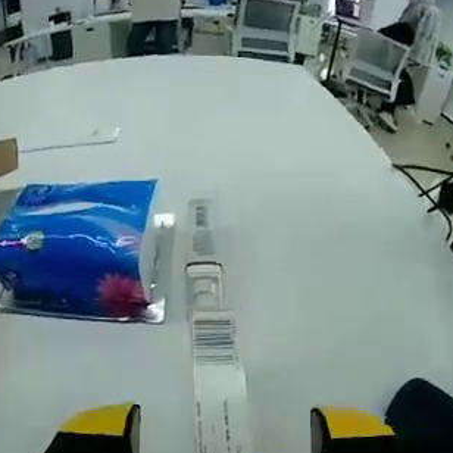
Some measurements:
farther from camera (the barcode seen at (x=213, y=333) vs the blue tissue pack seen at (x=72, y=252)): blue tissue pack
the barcode seen at (x=213, y=333) grip opening (mm): 22
